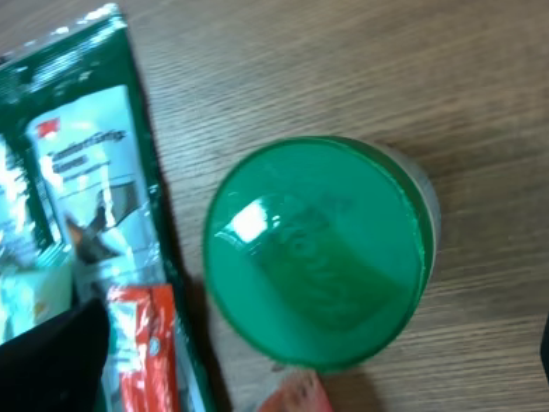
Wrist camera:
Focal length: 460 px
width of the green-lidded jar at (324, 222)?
6.5 centimeters.
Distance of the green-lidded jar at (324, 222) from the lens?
12.2 centimeters.
